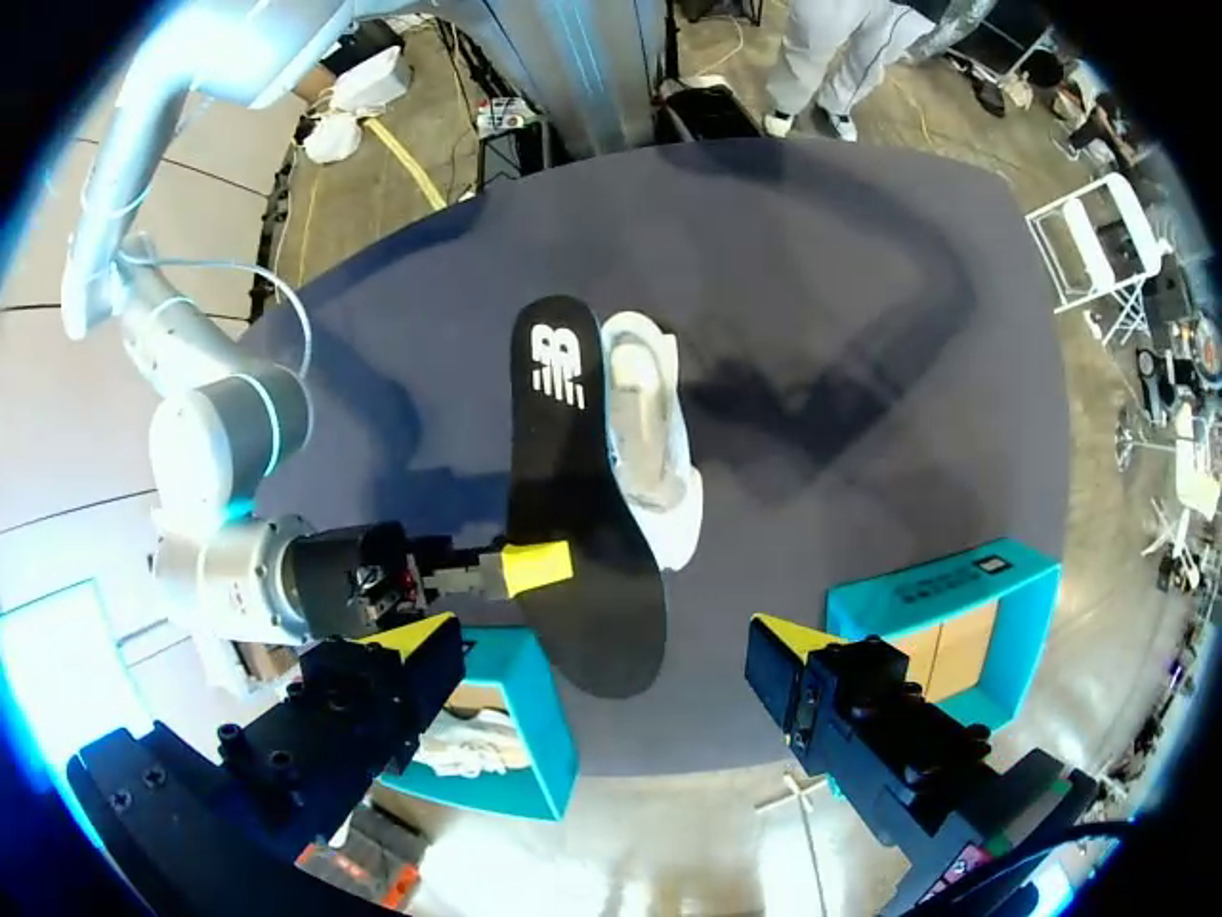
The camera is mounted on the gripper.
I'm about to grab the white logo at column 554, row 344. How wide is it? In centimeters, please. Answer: 2.8 centimeters.
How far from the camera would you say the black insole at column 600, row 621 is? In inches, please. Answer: 9.0 inches.
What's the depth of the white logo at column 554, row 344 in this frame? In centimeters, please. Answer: 24.1 centimeters.
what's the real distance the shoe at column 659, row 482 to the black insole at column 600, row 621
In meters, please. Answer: 0.188 meters.
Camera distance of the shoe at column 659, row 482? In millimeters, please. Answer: 392 millimeters.
